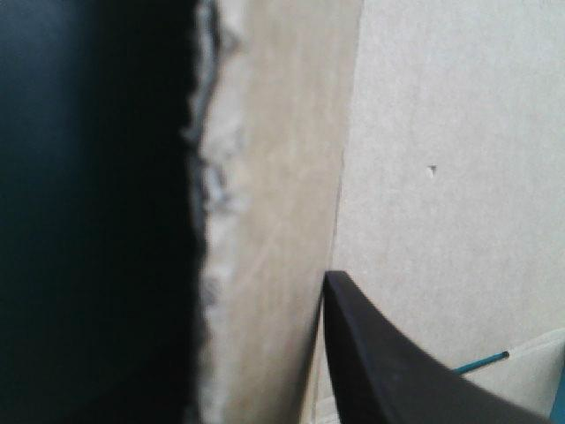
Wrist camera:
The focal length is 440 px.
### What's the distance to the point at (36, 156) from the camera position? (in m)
0.10 m

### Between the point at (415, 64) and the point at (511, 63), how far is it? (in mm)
53 mm

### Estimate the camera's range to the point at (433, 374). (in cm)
7 cm

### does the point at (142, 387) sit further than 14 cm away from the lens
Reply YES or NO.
NO

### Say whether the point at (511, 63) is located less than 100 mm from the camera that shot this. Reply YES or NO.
NO

